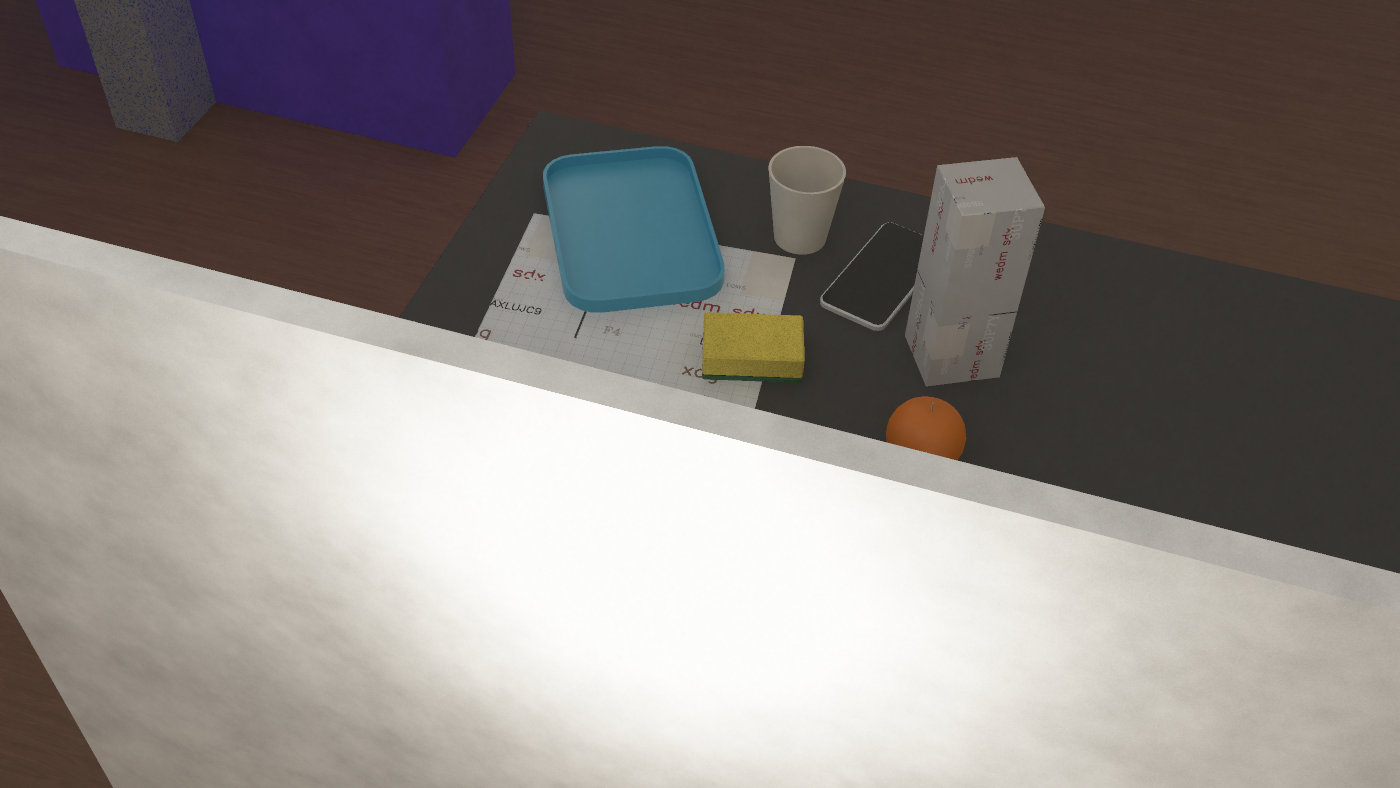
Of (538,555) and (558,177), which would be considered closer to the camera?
(538,555)

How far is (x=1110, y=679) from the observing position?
2.121 feet

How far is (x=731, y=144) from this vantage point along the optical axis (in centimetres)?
269.0

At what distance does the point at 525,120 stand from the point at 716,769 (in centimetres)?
206.8

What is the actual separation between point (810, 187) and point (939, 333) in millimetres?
273

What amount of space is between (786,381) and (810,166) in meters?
0.264

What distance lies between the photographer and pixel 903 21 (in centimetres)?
299.6

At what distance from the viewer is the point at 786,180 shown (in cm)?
152.6

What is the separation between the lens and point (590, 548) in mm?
702

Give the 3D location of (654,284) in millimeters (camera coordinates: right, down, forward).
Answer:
(-47, -114, 1486)

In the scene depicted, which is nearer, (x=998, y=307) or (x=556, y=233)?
(x=998, y=307)

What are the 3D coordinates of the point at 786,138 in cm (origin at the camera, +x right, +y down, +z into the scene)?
(16.5, -48.6, 270.8)

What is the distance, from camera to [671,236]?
5.048ft

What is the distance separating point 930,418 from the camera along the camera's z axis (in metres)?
1.284

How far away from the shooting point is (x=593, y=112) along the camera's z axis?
274.6 centimetres

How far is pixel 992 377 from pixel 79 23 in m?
2.060
